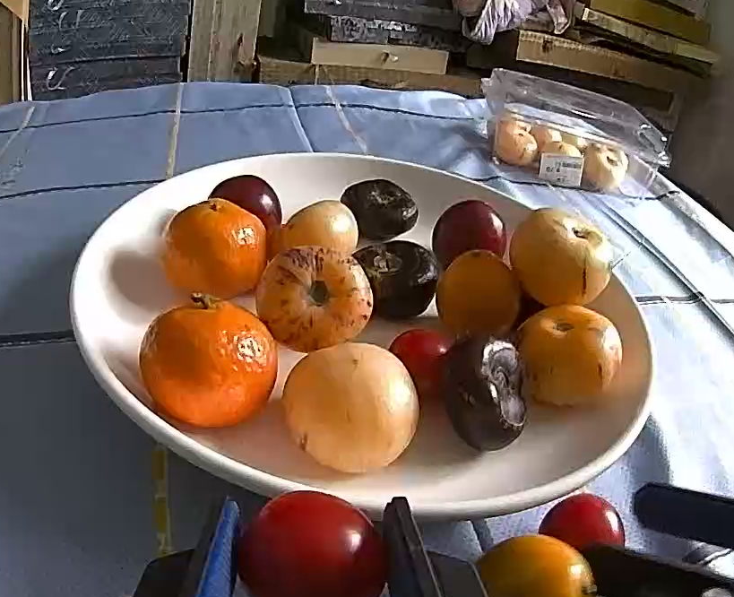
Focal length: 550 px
<question>Can you tell how far the yellow tomato at 539,584 is from the camera?
[A] 129 millimeters [B] 41 millimeters [C] 72 millimeters</question>
<answer>A</answer>
<question>does the red tomato at 315,561 exceed 200 millimeters in distance from the camera
[A] Yes [B] No</question>
<answer>B</answer>
<question>How far off is pixel 262,484 from whoever took this picture?
[A] 266 millimeters [B] 70 millimeters [C] 136 millimeters</question>
<answer>C</answer>
<question>How far from the camera would you say the white plate at 95,301 is?
[A] 411 millimeters [B] 854 millimeters [C] 95 millimeters [D] 198 millimeters</question>
<answer>D</answer>
<question>I wonder if pixel 131,29 is further away from the camera than pixel 487,170.
[A] Yes [B] No</question>
<answer>A</answer>
<question>Of pixel 115,321 and pixel 421,239, which lies nearer to the camera?
[A] pixel 421,239 [B] pixel 115,321</question>
<answer>B</answer>
